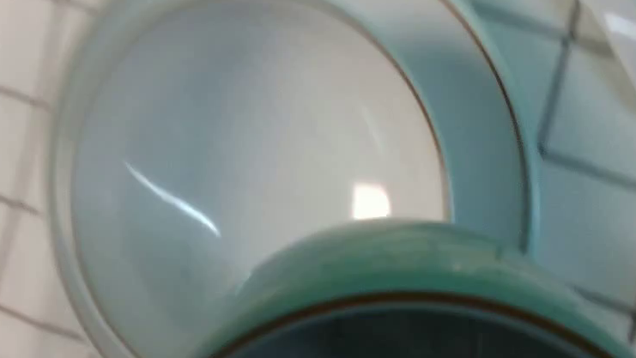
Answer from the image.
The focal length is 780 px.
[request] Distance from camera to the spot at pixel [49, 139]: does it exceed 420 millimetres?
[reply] no
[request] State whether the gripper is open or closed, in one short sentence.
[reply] The gripper's fingers can't be seen in this photo, so I can't tell.
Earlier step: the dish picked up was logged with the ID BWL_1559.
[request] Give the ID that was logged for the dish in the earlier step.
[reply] BWL_1559
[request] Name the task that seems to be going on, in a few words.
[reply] Probably handling or stacking dishes
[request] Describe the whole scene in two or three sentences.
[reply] A blurry close-up shows pale, glossy round dishes with thin brown edges on a light surface marked with dark grid lines. A green rounded piece with a brown rim and a dark interior fills the bottom of the view. Bright reflections shine on the pale dish.
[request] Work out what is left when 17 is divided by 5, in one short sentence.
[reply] Dividing 17 by 5 leaves a remainder of 2.
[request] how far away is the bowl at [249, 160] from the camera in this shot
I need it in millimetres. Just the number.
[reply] 284
